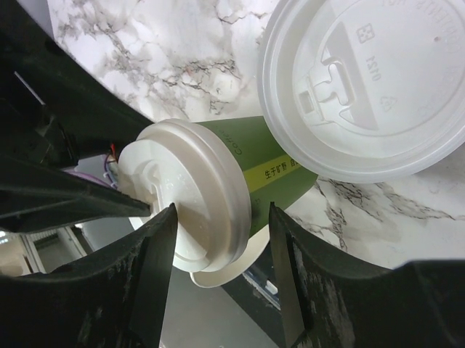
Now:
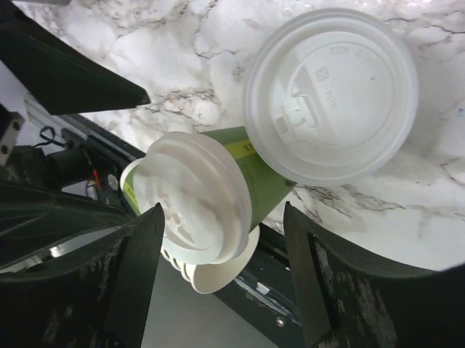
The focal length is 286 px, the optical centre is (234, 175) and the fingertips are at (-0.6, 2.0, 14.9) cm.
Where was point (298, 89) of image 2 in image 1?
[330, 54]
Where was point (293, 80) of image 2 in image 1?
[326, 42]
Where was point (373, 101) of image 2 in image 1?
[434, 72]
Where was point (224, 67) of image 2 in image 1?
[248, 34]
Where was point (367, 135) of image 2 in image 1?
[420, 118]
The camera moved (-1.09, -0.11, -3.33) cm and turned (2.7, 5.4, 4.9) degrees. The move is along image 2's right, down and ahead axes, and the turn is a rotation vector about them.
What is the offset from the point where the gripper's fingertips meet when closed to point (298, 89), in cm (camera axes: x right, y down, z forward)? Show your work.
Match in image 1: (330, 54)
Lens distortion: small
With the camera's turn undone = (330, 54) rotated by (-2.7, -5.4, -4.9) degrees = (290, 66)
Shift in y = 66 - 89 = -23 px
Pixels from centre = 66 - 175 = -109 px
Depth = (focal length * move down - pixels from centre * move ahead) / shift = (286 * (-0.11) - (-109) * (-3.33)) / (-23) = (-31.46 - 362.97) / (-23) = -394.43 / (-23) = 17.1 cm
Right of the camera = (x - centre x) * depth / focal length = (298 - 234) * 17.1 / 286 = 3.8 cm
Down from the camera = (y - centre y) * depth / focal length = (89 - 175) * 17.1 / 286 = -5.1 cm
From the fingertips = (right, down, depth) - fingertips = (3.8, -5.1, 17.1) - (-0.6, 2.0, 14.9) = (4.4, -7.1, 2.2) cm
Between the fingers? no
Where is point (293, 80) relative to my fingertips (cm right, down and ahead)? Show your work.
Match in image 1: (326, 42)
Lens distortion: small
With the camera's turn undone = (326, 42) rotated by (-2.7, -5.4, -4.9) degrees = (285, 55)
Shift in y = 55 - 80 = -25 px
Pixels from centre = 55 - 175 = -120 px
Depth = (focal length * move down - pixels from centre * move ahead) / shift = (286 * (-0.11) - (-120) * (-3.33)) / (-25) = (-31.46 - 399.6) / (-25) = -431.06 / (-25) = 17.2 cm
Right of the camera = (x - centre x) * depth / focal length = (293 - 234) * 17.2 / 286 = 3.5 cm
Down from the camera = (y - centre y) * depth / focal length = (80 - 175) * 17.2 / 286 = -5.7 cm
From the fingertips = (right, down, depth) - fingertips = (3.5, -5.7, 17.2) - (-0.6, 2.0, 14.9) = (4.1, -7.7, 2.3) cm
Between the fingers? no
